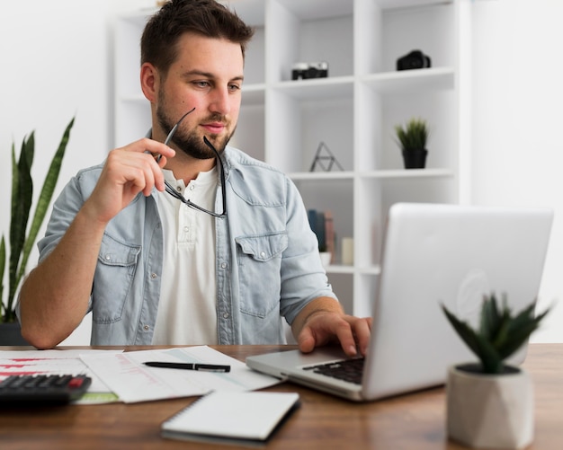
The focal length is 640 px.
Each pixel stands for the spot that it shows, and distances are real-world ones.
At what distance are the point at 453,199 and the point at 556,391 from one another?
2063 millimetres

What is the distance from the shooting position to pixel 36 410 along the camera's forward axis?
2.67 ft

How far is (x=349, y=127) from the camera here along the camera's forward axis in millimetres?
3217

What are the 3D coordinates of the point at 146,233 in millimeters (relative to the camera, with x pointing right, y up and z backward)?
(-345, -23, -1640)

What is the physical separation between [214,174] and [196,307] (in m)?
0.38

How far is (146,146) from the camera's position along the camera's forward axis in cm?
121

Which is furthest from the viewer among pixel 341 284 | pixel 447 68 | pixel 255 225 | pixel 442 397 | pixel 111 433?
pixel 341 284

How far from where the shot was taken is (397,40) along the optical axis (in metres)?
3.12

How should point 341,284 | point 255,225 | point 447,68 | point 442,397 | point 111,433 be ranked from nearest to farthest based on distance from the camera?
point 111,433 < point 442,397 < point 255,225 < point 447,68 < point 341,284

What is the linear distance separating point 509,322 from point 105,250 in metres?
1.14

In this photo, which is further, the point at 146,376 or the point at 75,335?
the point at 75,335

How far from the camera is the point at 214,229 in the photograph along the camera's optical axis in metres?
1.70

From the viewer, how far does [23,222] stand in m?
2.59

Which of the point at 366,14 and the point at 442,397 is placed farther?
the point at 366,14

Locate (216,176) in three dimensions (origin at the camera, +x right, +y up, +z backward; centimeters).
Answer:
(-18, 14, -179)

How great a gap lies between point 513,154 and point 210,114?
175 cm

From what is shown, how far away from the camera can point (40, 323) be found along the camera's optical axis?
1284 mm

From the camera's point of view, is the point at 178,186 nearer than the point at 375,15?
Yes

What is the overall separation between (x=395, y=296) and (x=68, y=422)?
416 mm

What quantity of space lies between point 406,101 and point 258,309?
1.78 metres

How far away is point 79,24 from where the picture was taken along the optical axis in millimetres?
3207

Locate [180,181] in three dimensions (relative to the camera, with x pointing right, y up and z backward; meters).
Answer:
(-0.28, 0.12, -1.75)

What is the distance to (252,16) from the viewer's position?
3.23 m
